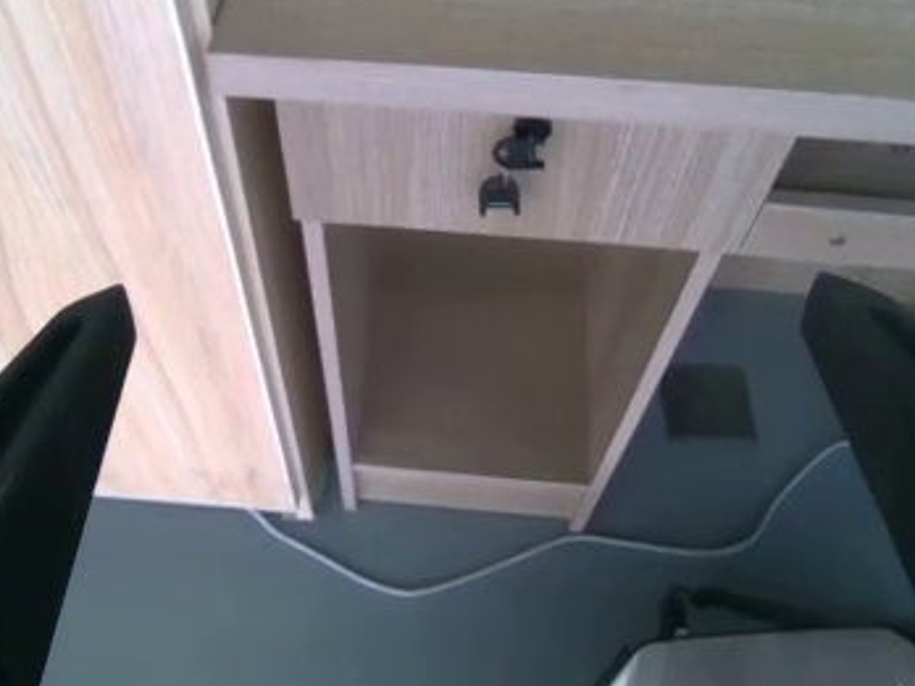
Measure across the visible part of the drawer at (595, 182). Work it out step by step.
Real size ≈ 29.0 cm
Endpoints: (286, 161), (766, 194)
Size in pixels = √((766 − 286)² + (194 − 161)²) = 481 px
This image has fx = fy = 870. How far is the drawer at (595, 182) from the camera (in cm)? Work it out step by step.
Distance = focal length × real size ÷ size in pixels = 870 × 29.0 ÷ 481 = 52.5 cm
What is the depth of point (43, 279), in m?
0.640
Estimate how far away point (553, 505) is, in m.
1.018
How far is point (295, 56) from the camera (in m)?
0.446
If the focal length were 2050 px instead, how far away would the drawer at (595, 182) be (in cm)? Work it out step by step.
Distance = focal length × real size ÷ size in pixels = 2050 × 29.0 ÷ 481 = 123.6 cm
